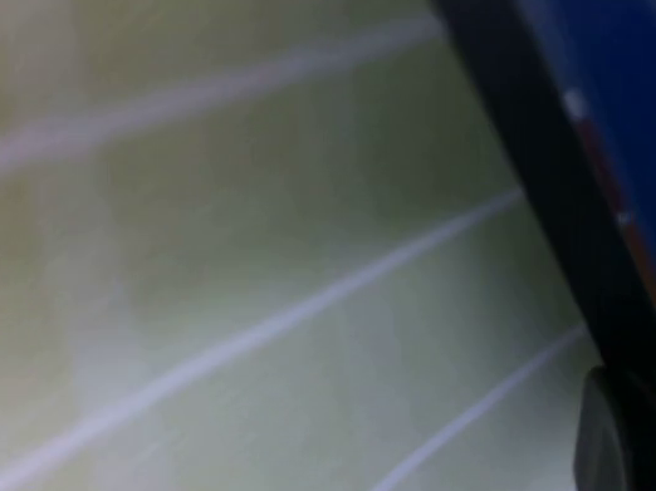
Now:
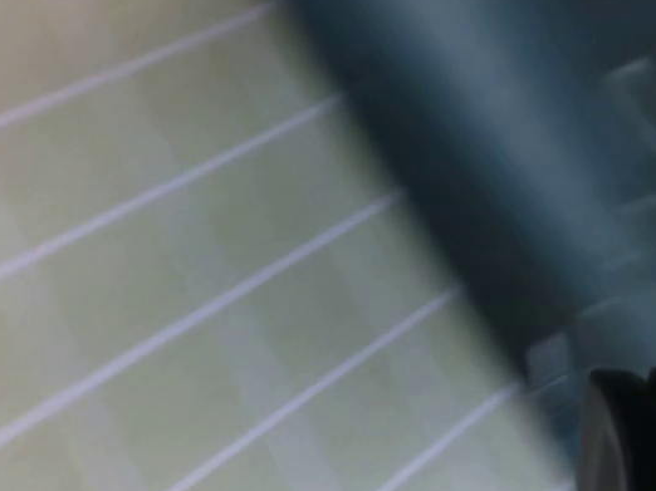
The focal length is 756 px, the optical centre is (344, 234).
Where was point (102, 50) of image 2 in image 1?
out of view
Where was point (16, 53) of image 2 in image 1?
out of view
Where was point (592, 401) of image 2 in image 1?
on the gripper
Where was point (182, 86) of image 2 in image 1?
out of view
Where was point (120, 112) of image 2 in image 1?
out of view
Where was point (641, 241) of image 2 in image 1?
out of view
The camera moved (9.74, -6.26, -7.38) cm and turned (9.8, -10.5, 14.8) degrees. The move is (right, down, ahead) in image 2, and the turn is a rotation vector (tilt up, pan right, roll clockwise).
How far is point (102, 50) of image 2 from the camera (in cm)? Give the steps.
Same point in image 1: out of view, so can't triangulate
Depth by eye ~ 30.0 cm
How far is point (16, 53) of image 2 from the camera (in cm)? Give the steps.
Same point in image 1: out of view, so can't triangulate
Depth by eye ~ 28.7 cm
